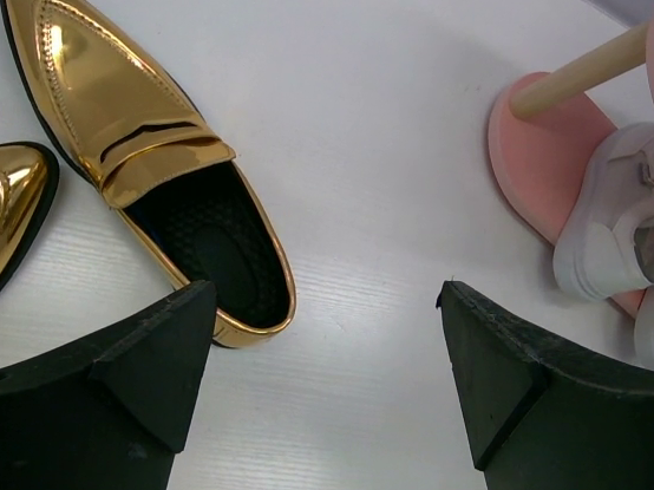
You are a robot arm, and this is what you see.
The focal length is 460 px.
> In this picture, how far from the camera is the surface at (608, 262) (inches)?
16.2 inches
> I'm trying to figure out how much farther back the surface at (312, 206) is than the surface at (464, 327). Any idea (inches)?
10.8 inches
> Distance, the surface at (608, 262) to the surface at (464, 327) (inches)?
14.5 inches
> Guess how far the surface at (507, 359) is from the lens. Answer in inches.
3.5 inches
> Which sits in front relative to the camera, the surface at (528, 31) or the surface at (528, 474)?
the surface at (528, 474)
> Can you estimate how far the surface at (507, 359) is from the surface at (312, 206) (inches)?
12.4 inches
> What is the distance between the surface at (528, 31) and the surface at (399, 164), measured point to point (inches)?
10.1 inches
